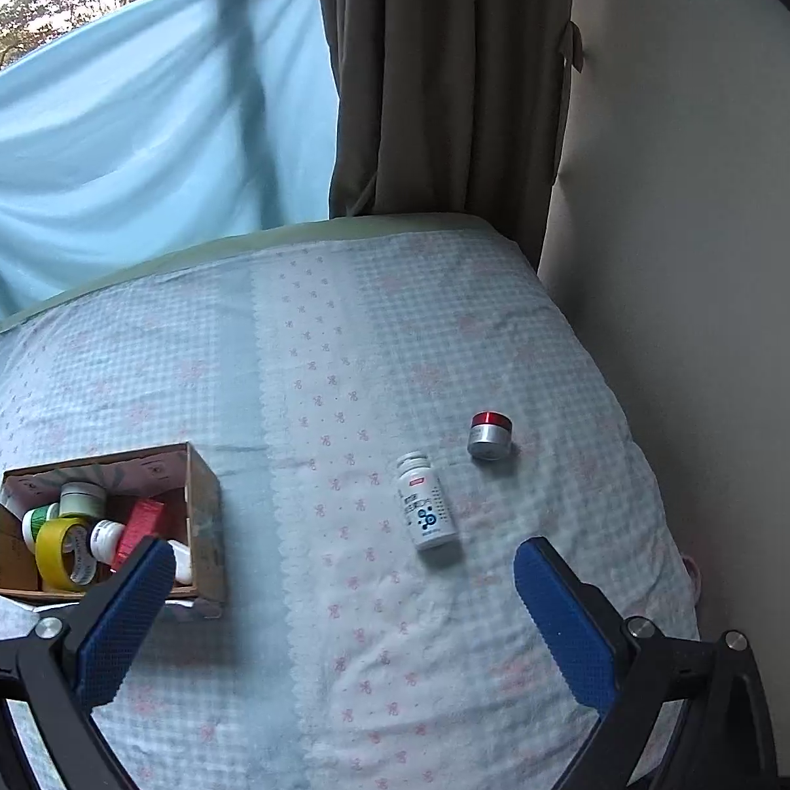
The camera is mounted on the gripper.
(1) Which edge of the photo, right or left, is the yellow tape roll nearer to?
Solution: left
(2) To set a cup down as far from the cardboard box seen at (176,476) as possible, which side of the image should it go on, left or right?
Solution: right
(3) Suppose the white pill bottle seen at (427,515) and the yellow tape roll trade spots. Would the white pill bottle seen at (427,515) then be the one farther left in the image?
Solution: yes
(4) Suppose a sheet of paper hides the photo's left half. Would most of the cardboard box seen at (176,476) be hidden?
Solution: yes
